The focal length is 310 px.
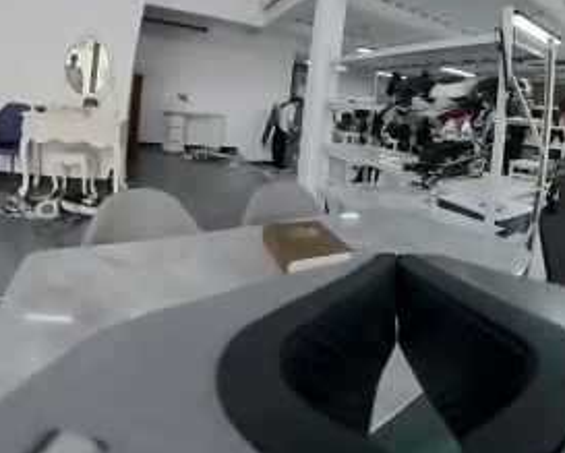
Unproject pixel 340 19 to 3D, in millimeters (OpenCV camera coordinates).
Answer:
(502, -2147, 2791)

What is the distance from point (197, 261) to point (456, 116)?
1430 millimetres

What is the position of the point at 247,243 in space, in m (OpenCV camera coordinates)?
(-0.098, 0.047, 0.948)

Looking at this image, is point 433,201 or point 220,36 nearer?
point 433,201

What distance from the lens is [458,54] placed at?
1.679 meters

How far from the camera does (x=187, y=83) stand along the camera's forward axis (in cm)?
568.5

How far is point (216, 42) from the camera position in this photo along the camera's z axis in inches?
214.96

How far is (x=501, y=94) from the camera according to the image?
118.9 centimetres

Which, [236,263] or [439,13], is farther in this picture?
[439,13]

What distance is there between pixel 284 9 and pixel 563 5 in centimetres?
385.5

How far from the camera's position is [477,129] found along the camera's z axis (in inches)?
53.06

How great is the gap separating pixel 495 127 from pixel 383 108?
0.915m

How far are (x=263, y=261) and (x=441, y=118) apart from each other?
1.301m

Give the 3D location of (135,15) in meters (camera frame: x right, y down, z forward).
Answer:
(-1.823, -2.132, 3.046)

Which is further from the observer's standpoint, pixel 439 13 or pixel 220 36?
pixel 220 36

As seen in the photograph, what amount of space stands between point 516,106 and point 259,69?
5.576 meters

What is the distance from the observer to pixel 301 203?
1364 mm

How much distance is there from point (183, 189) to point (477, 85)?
3.632 meters

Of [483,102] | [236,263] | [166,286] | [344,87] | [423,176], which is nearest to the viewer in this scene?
[166,286]

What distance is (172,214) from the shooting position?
3.659 feet

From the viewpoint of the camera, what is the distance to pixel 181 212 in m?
1.128

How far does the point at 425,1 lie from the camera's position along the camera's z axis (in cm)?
296.9

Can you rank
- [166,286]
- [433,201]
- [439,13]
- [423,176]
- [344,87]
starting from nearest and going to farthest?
[166,286] < [423,176] < [433,201] < [439,13] < [344,87]
